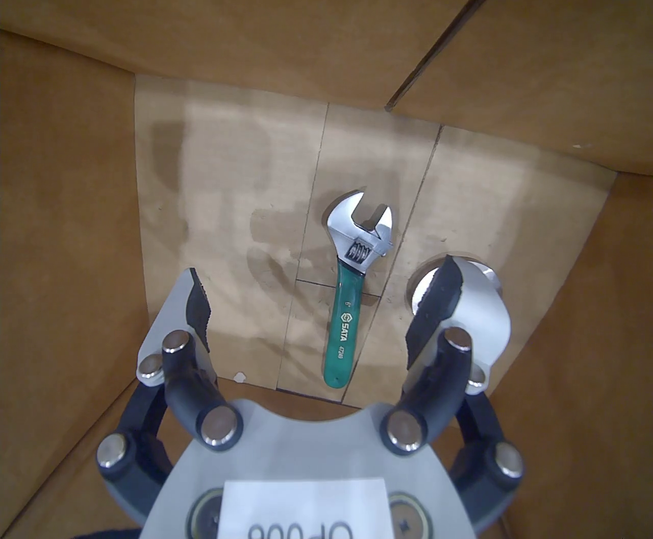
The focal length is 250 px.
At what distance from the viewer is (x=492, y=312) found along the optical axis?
7.9 centimetres

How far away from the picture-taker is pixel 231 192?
150 millimetres

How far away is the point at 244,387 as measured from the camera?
0.210 meters

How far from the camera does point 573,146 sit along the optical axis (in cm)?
9.9

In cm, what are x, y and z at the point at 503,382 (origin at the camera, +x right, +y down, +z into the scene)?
(14.4, 9.4, 18.0)

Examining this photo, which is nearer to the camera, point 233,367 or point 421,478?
point 421,478

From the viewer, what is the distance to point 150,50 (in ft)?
0.290

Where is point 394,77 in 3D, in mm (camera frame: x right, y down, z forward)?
(25, -60, 77)

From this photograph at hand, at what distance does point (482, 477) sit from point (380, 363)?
0.446ft

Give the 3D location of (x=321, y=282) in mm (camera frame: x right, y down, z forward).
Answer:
(2, 15, 168)

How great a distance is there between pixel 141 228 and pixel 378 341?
0.611 ft

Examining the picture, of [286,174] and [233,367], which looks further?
[233,367]

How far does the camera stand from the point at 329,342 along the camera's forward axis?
181mm

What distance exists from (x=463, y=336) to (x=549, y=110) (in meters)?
0.078

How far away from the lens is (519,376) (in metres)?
0.166

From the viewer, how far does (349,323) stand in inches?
6.63

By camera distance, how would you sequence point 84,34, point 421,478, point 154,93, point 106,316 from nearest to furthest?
point 421,478 → point 84,34 → point 154,93 → point 106,316

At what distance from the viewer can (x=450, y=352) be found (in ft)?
0.234

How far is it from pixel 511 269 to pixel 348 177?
0.388 feet

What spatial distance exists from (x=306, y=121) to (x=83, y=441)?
0.241m

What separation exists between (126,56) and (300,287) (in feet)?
0.485

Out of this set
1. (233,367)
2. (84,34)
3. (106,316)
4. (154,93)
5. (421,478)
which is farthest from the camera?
(233,367)
